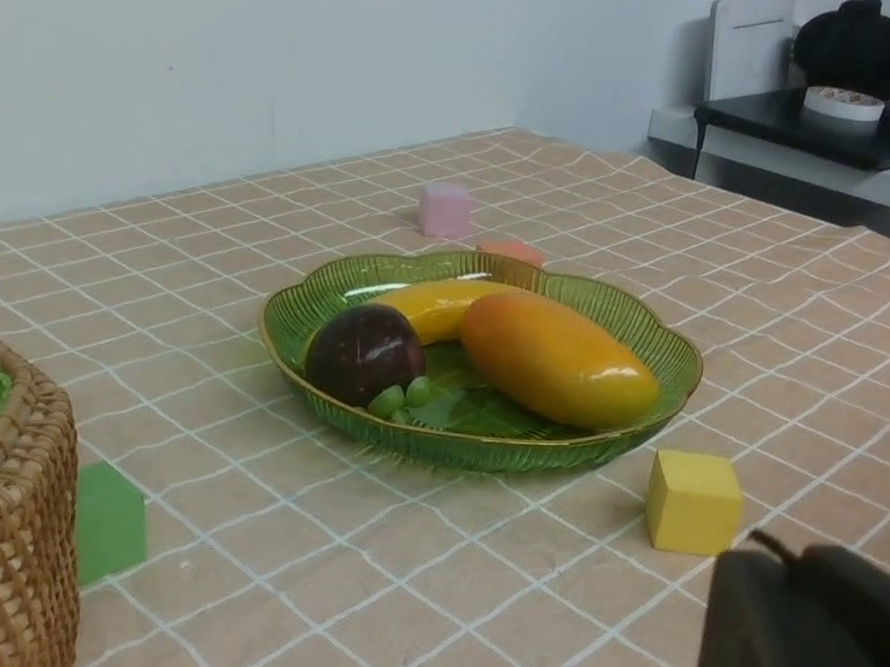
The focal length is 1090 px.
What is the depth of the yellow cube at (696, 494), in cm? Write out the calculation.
Physical size ≈ 5.0 cm
Edges: (688, 554), (702, 453)
Size in pixels = √((702 - 688)² + (554 - 453)²) = 102 px
Distance = focal length · physical size / size in pixels = 1090 · 5.0 / 102 = 53.4 cm
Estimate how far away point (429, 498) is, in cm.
55.1
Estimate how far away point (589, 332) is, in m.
0.585
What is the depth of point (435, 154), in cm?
117.0
